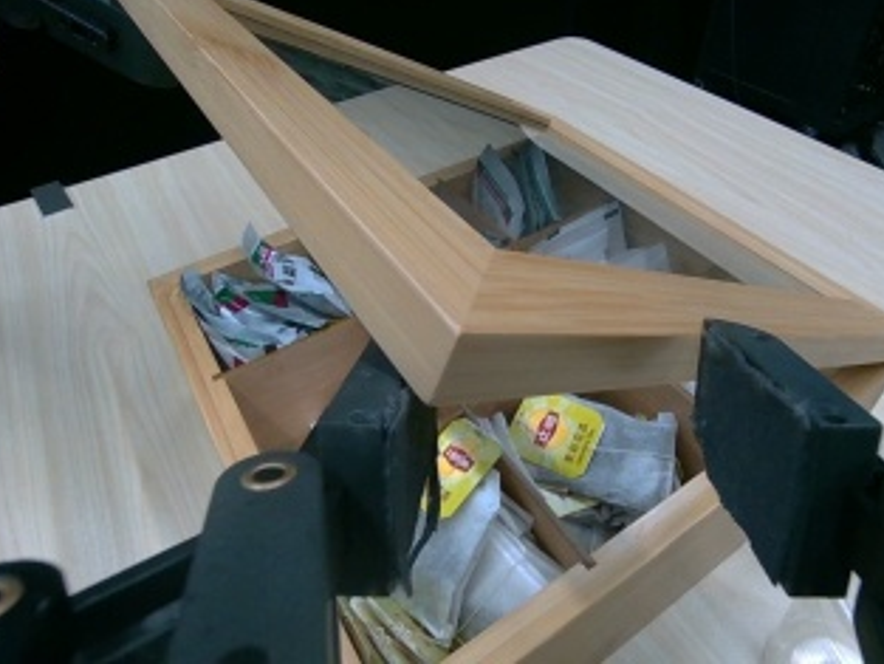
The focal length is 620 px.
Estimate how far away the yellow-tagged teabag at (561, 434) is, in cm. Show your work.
True span ≈ 3.1 cm
Edge pixels: (515, 416), (594, 447)
Span in pixels = sqrt((594 - 515)^2 + (447 - 416)^2) = 85 px
Depth = focal length * true span / span in pixels = 620 * 3.1 / 85 = 22.6 cm
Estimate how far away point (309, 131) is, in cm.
11.5
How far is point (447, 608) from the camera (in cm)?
19.2
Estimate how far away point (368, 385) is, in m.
0.079
